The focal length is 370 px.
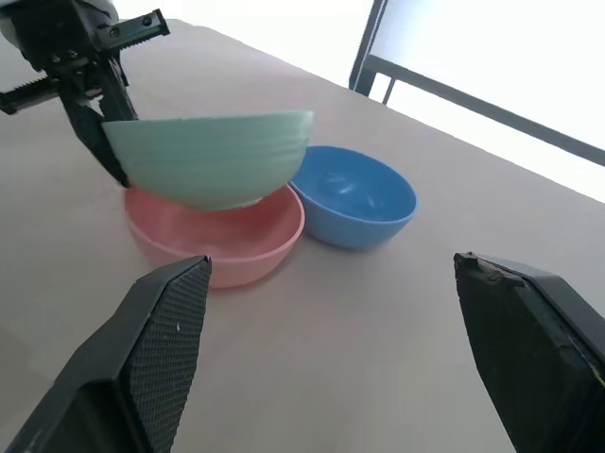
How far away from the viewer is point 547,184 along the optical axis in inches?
26.98

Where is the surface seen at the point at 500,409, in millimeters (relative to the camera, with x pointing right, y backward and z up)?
(42, -77, -38)

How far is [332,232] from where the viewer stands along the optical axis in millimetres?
323

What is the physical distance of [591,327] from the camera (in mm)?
61

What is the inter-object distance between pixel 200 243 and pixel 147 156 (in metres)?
0.124

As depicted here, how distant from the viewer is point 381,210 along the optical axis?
1.337ft

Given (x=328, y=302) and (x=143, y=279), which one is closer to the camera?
(x=143, y=279)

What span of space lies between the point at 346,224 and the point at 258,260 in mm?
88

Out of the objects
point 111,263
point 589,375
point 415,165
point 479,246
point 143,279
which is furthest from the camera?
point 415,165

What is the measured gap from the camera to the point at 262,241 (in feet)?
1.065

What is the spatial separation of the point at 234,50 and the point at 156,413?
0.917 meters

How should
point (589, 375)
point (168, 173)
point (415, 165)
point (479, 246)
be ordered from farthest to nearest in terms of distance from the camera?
point (415, 165) > point (479, 246) > point (168, 173) > point (589, 375)

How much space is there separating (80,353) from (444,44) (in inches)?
38.29

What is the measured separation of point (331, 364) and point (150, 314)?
22.4 centimetres

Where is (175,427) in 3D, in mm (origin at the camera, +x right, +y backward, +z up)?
(-24, -74, -41)

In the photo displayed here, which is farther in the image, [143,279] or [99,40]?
[99,40]

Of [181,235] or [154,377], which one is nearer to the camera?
[154,377]

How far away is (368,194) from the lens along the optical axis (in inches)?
16.34

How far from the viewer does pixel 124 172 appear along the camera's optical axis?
0.789ft

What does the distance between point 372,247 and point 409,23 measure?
2.315 ft

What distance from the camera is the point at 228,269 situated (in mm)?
254

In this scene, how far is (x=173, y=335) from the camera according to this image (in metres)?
0.075

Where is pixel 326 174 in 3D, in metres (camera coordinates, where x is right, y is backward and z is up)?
(0.032, -0.410, 0.057)
